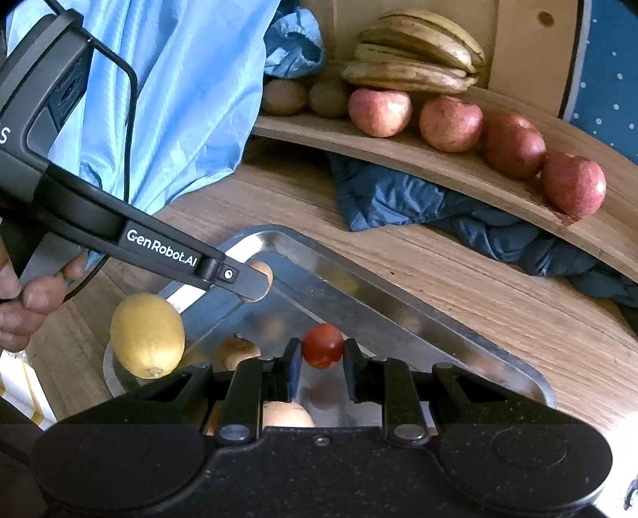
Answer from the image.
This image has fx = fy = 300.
<question>Which would the camera see as farther away: the small red tomato at (322, 345) or the light blue garment at (180, 100)?</question>
<answer>the light blue garment</answer>
<question>How far apart are the yellow lemon at (148, 335) and the small red tomato at (322, 345) in real space, point to point?</question>
<answer>11.2 cm</answer>
<question>For the yellow lemon at (148, 335) and the wooden table at (479, 303), whose distance to the camera is larger?</question>
<answer>the wooden table</answer>
<question>distance the dark blue cloth at (459, 215) and the wooden shelf at (439, 167)</question>
<answer>5.2 cm</answer>
<question>Is the point at (306, 57) less than 16 cm out from the lens? (yes/no)</question>
<answer>no</answer>
<question>What's the range from the camera to the point at (138, 230)?</question>
<answer>8.6 cm</answer>
<question>What's the distance from my viewpoint to the point at (393, 394)?</question>
<answer>7.3 cm</answer>
